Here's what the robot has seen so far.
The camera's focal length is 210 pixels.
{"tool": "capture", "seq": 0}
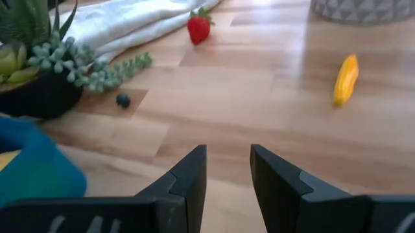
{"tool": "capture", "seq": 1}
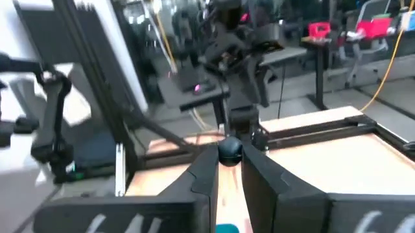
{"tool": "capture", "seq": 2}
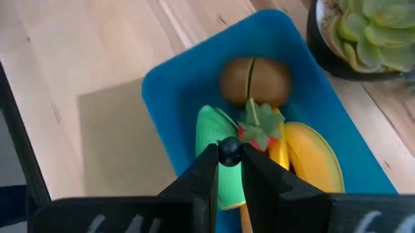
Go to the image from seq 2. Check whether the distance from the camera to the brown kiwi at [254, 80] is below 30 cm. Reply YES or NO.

YES

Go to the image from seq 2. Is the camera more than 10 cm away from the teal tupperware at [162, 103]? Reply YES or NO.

YES

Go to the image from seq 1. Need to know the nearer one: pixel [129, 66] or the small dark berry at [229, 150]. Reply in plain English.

The small dark berry at [229, 150], by the look of it.

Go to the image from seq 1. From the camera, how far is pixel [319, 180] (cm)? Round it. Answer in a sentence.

The camera is 50 cm from pixel [319, 180].

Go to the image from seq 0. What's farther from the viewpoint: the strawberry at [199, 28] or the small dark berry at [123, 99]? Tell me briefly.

The strawberry, by depth.

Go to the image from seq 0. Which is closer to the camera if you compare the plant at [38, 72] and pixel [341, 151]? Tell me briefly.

Pixel [341, 151], I think.

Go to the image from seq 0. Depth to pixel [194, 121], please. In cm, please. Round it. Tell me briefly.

20 cm from the camera.

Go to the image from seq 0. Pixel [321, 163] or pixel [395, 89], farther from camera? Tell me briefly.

pixel [395, 89]

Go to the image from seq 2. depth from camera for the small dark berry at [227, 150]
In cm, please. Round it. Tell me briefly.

10 cm, roughly.

